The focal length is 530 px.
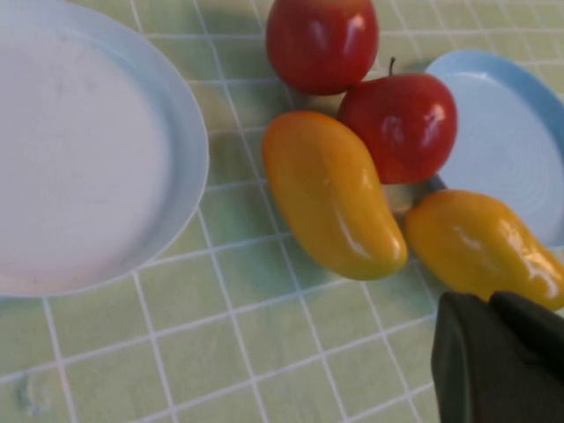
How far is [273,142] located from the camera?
33.0 cm

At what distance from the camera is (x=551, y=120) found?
1.593 ft

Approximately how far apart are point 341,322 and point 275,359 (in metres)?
0.051

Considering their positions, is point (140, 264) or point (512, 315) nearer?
point (512, 315)

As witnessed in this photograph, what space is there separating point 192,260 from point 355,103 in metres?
0.148

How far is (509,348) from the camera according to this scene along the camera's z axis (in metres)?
0.085

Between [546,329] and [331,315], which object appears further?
[331,315]

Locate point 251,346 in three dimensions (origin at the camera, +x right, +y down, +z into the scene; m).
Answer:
(-0.016, 0.074, 0.310)

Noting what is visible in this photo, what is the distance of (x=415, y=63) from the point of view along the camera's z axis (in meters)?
0.460

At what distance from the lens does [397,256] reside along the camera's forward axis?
311 millimetres

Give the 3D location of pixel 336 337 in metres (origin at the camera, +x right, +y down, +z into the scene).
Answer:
(0.036, 0.074, 0.331)

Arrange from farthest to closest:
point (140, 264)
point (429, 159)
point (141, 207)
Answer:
1. point (429, 159)
2. point (141, 207)
3. point (140, 264)

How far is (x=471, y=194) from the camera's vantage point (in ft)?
1.166

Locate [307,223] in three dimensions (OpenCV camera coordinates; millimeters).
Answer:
(17, 3, 317)

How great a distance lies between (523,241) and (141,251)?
0.770 ft

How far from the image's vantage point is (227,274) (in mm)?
322

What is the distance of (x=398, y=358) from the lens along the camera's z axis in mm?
342

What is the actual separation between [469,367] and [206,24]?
1.200ft

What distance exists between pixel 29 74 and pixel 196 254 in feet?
0.490

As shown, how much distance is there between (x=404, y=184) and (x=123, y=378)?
236mm

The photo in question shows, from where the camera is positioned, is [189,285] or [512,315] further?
[189,285]

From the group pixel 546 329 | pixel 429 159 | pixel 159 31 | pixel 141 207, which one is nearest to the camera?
pixel 546 329

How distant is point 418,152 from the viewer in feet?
1.110
